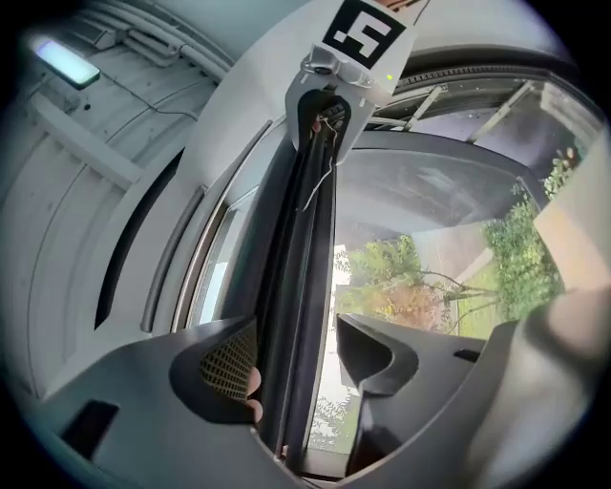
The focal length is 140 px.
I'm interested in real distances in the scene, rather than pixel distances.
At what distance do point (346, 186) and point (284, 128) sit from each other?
0.273 m

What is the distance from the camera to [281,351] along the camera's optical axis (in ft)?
0.368

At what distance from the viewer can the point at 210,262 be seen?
653 millimetres

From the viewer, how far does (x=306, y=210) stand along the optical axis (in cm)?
17.5

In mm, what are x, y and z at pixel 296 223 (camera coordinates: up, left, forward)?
(24, 9, 166)

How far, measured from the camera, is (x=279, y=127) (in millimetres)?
368

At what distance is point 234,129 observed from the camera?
40.0 centimetres

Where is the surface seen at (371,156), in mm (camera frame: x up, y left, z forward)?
(242, -184, 339)

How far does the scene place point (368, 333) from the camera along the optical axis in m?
0.070

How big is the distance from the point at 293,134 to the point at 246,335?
23.9 centimetres

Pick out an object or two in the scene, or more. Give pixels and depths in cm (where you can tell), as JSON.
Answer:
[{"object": "thin pale cord", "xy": [320, 182]}, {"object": "oblong ceiling lamp", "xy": [68, 62]}, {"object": "insect screen", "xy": [304, 267], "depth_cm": 15.0}]

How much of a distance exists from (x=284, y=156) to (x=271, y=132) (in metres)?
0.270

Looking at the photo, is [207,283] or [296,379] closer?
[296,379]

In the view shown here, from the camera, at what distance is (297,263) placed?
14.9 cm

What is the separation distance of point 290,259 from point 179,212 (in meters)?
0.771

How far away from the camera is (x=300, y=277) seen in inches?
5.68

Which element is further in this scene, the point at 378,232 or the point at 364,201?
the point at 364,201

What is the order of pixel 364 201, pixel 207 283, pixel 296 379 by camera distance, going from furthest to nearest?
pixel 207 283 → pixel 364 201 → pixel 296 379
